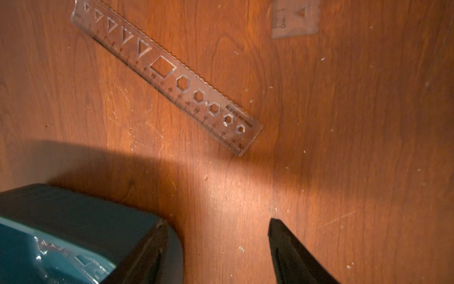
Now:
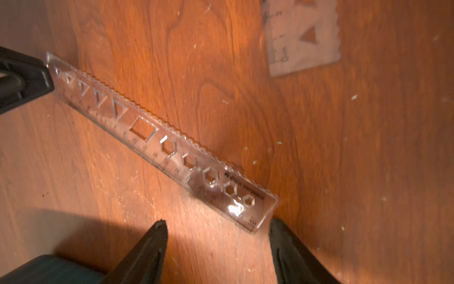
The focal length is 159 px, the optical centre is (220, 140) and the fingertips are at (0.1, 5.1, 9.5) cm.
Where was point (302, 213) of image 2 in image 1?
[279, 141]
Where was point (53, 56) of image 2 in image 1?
out of view
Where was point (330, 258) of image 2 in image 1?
[293, 174]
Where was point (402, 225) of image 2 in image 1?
[340, 148]
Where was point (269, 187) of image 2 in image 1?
[259, 119]
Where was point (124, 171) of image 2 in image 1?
[140, 104]
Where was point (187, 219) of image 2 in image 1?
[190, 146]
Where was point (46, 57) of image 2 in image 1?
out of view
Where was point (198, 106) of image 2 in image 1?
[214, 54]
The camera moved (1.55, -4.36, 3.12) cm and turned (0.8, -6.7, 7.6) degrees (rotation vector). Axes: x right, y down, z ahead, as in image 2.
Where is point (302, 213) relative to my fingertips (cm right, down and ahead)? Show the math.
Match in image 1: (279, 141)
Lens distortion: small
With the camera's turn undone = (279, 141) rotated by (-0.8, 6.7, -7.6) degrees = (301, 134)
Disparity in y = 134 - 213 = -79 px
Pixels from centre = 134 - 140 = -6 px
Depth = (focal length · move down - pixels from centre · move ahead) / disparity = (159 · (-4.36) - (-6) · 3.12) / (-79) = (-693.24 - (-18.72)) / (-79) = -674.52 / (-79) = 8.5 cm
Right of the camera ≈ 4.4 cm
Down from the camera ≈ 3.7 cm
Offset = (right, down, depth) - fingertips = (4.4, 3.7, 8.5) - (0.1, 5.1, 9.5) = (4.3, -1.4, -1.0) cm
Between the fingers? maybe
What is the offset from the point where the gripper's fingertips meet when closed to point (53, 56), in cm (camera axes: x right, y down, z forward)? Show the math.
Match in image 1: out of view, so can't triangulate
Depth ≈ 13.1 cm
Right of the camera ≈ -13.8 cm
Down from the camera ≈ -6.4 cm
Offset = (right, down, depth) - fingertips = (-13.8, -6.4, 13.1) - (0.1, 5.1, 9.5) = (-13.9, -11.5, 3.6) cm
Between the fingers? no
